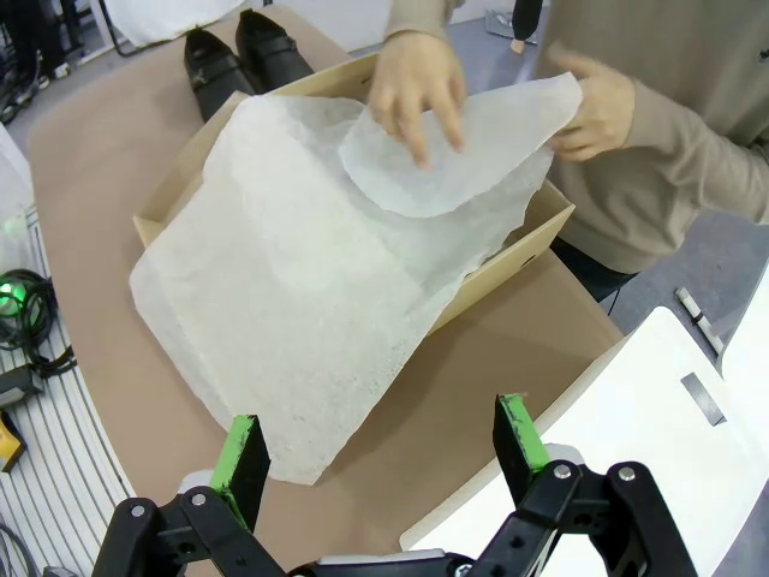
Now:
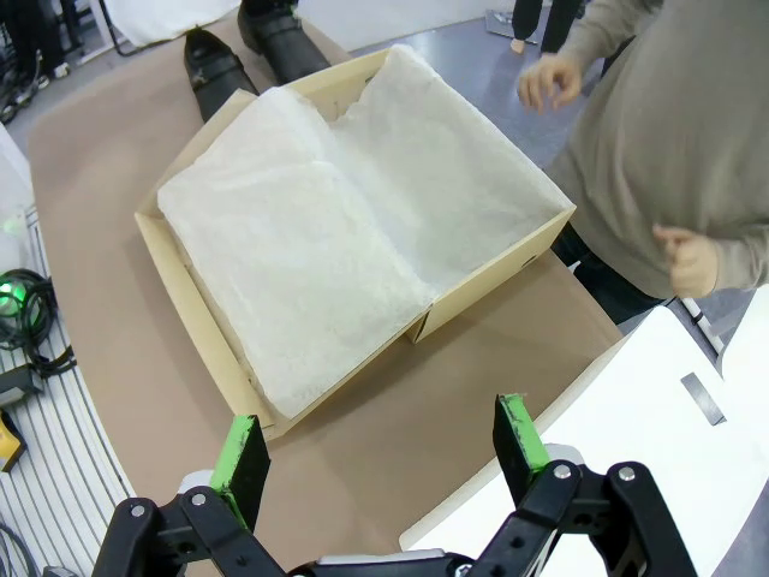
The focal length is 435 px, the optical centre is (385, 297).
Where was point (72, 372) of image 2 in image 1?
[72, 372]
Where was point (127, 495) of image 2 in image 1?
[127, 495]
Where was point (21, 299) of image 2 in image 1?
[20, 300]
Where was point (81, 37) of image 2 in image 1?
[81, 38]
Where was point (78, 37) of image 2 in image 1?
[79, 38]
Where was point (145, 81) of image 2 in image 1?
[145, 82]
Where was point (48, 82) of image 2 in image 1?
[49, 82]
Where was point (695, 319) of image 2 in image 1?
[694, 319]
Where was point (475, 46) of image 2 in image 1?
[474, 46]
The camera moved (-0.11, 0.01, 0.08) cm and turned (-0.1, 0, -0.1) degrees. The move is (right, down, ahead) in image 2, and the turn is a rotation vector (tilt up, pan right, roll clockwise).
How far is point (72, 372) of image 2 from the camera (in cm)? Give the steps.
In image 1: (72, 372)
Lens distortion: too large to triangulate
Depth by eye ~ 56.3 cm
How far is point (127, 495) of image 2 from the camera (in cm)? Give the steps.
In image 1: (127, 495)
Lens distortion: too large to triangulate
Depth by eye ~ 50.0 cm
